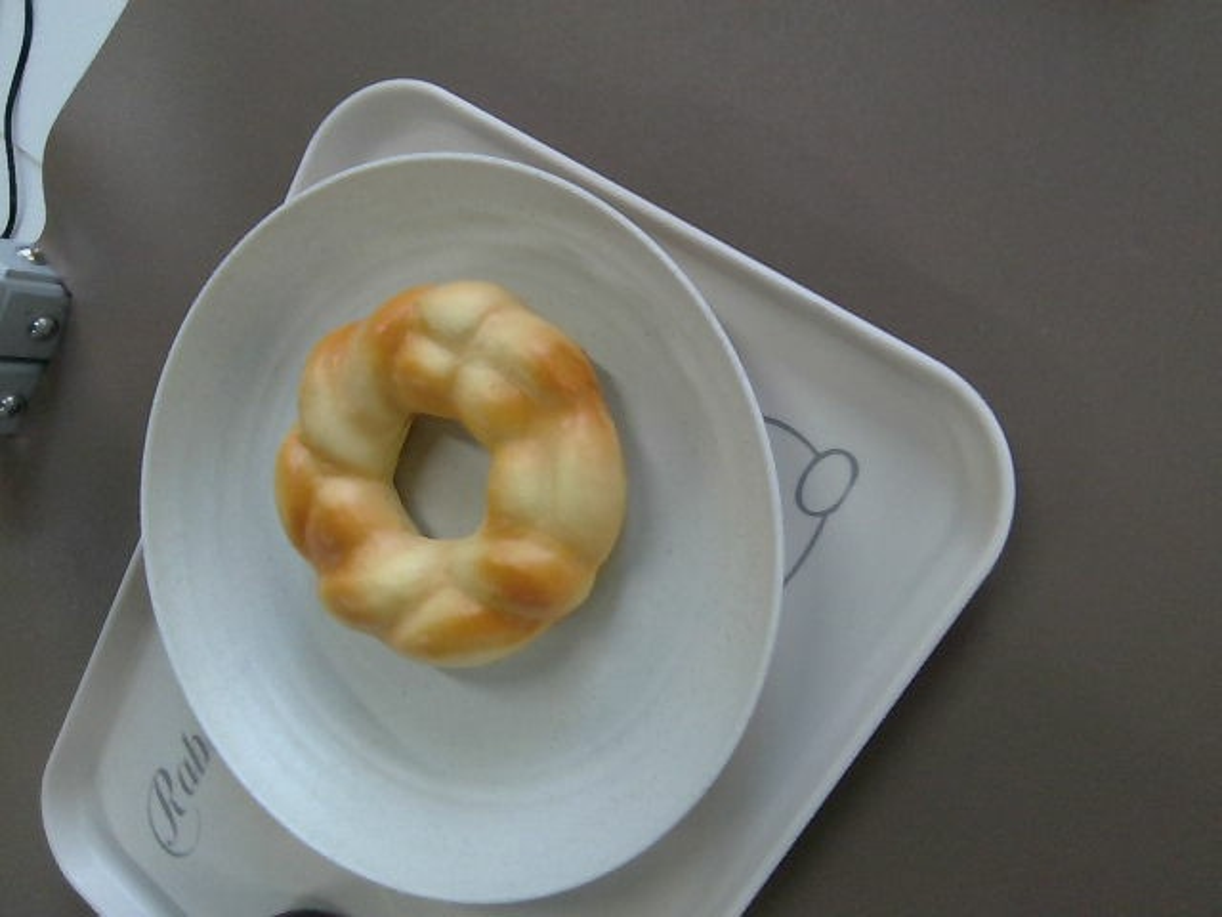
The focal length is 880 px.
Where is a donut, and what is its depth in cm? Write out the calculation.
Position in the image: (461, 352)
Edges: (369, 317), (537, 635)
Size in pixels = √((537 - 369)² + (635 - 317)²) = 360 px
Physical size ≈ 9.8 cm
Distance from the camera = focal length × physical size / size in pixels = 880 × 9.8 / 360 = 24.0 cm
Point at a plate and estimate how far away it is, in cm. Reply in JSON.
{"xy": [506, 782], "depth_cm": 25.8}
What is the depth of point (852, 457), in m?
0.22
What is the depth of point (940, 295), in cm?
21.0
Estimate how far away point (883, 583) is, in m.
0.22
